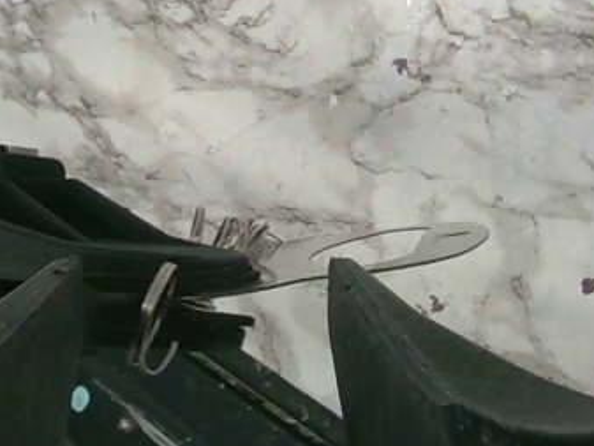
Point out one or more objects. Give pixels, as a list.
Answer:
- keyring (397, 247)
- smaller metal ring (154, 316)

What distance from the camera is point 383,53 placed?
0.401 m

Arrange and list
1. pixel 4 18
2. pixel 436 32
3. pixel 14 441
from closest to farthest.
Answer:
pixel 14 441, pixel 436 32, pixel 4 18

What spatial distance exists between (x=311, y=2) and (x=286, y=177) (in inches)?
4.29

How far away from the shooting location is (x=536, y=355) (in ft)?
1.222

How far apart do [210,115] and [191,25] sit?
6.5cm

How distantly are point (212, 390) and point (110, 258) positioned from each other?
1.142ft

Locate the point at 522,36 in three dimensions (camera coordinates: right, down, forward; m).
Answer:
(0.115, -0.096, 0.362)

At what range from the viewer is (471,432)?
0.201ft

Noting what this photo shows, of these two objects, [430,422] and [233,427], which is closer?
[430,422]

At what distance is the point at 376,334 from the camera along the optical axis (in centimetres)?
10.0

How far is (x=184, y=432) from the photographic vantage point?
497mm

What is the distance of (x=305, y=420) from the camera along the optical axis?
0.448m

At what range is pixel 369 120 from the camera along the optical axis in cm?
40.8

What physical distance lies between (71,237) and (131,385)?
15.03 inches

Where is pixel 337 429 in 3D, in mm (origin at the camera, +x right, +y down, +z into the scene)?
(24, 127, 438)

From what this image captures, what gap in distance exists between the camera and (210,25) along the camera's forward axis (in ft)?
1.509

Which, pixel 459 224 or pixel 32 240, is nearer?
pixel 32 240
